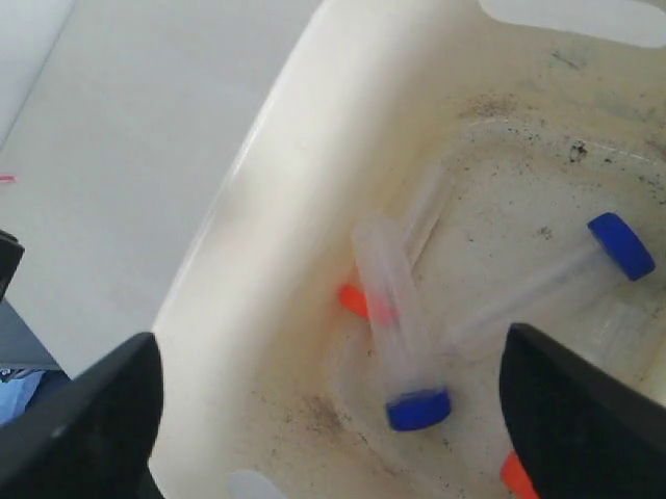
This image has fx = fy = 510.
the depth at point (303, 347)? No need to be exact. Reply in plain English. Point (303, 347) appears at a camera distance of 31cm.
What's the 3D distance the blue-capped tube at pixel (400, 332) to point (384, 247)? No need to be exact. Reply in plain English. The blue-capped tube at pixel (400, 332) and point (384, 247) are 5cm apart.
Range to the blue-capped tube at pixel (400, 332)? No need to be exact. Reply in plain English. The blue-capped tube at pixel (400, 332) appears at a camera distance of 31cm.
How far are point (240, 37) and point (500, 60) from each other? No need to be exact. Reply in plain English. Point (500, 60) lies at a distance from point (240, 37) of about 28cm.
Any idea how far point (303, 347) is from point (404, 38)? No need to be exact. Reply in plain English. The distance of point (303, 347) from point (404, 38) is about 18cm.
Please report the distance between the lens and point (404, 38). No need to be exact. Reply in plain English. Point (404, 38) lies at roughly 25cm from the camera.
